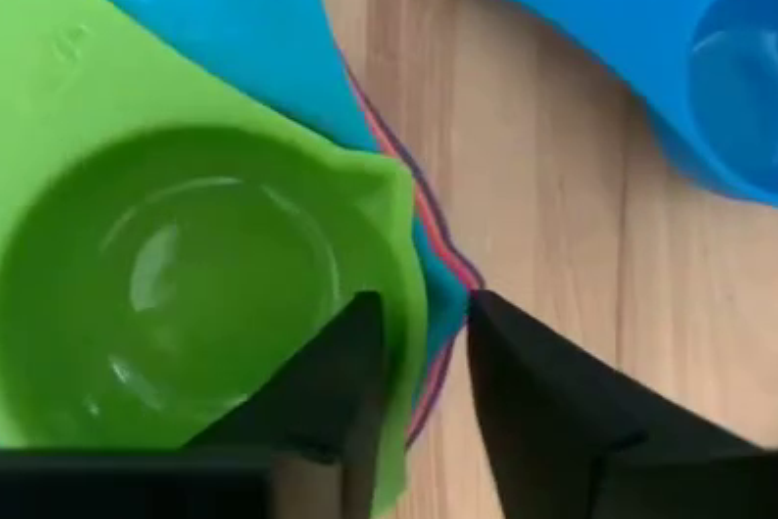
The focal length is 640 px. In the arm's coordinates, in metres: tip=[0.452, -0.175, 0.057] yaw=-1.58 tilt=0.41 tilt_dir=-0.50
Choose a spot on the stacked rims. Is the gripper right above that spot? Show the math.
Stacked rims: pixel (420, 288)
Where the gripper would land: (428, 330)
Gap right in the picture: about -0.002 m
Gap up in the picture: about 0.008 m
Picture right, in the arm's axes = (cos(yaw), sin(yaw)) = (cos(-1.58), sin(-1.58)) = (-0.009, -1.000)
Picture up, in the arm's axes = (-sin(yaw), cos(yaw)) = (1.000, -0.009)
Move = gap right * picture right + gap up * picture up = -0.002 * (-0.009, -1.000) + 0.008 * (1.000, -0.009) = (0.008, 0.002) m
New position = tip + move = (0.452, -0.175) + (0.008, 0.002) = (0.460, -0.173) m
Length of the move = sqrt(0.008^2 + 0.002^2) = 0.008 m
Lined up (within 0.02 m)? 0.008 < 0.02, so yes
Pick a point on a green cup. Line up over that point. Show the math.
Green cup: pixel (161, 271)
Where the gripper would land: (428, 330)
Gap right in the picture: about -0.046 m
Gap up in the picture: about 0.011 m
Picture right, in the arm's axes = (cos(yaw), sin(yaw)) = (cos(-1.58), sin(-1.58)) = (-0.009, -1.000)
Picture up, in the arm's axes = (-sin(yaw), cos(yaw)) = (1.000, -0.009)
Move = gap right * picture right + gap up * picture up = -0.046 * (-0.009, -1.000) + 0.011 * (1.000, -0.009) = (0.011, 0.046) m
New position = tip + move = (0.452, -0.175) + (0.011, 0.046) = (0.463, -0.129) m
Length of the move = sqrt(0.011^2 + 0.046^2) = 0.047 m
Lined up before moving (within 0.02 m)? 0.047 >= 0.02, so no
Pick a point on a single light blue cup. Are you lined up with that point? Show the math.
Single light blue cup: pixel (775, 77)
Where the gripper would land: (428, 330)
Gap right in the picture: about 0.112 m
Gap up in the picture: about 0.059 m
Picture right, in the arm's axes = (cos(yaw), sin(yaw)) = (cos(-1.58), sin(-1.58)) = (-0.009, -1.000)
Picture up, in the arm's axes = (-sin(yaw), cos(yaw)) = (1.000, -0.009)
Move = gap right * picture right + gap up * picture up = 0.112 * (-0.009, -1.000) + 0.059 * (1.000, -0.009) = (0.058, -0.113) m
New position = tip + move = (0.452, -0.175) + (0.058, -0.113) = (0.510, -0.288) m
Length of the move = sqrt(0.058^2 + (-0.113)^2) = 0.127 m
Lined up (within 0.02 m)? 0.127 >= 0.02, so no
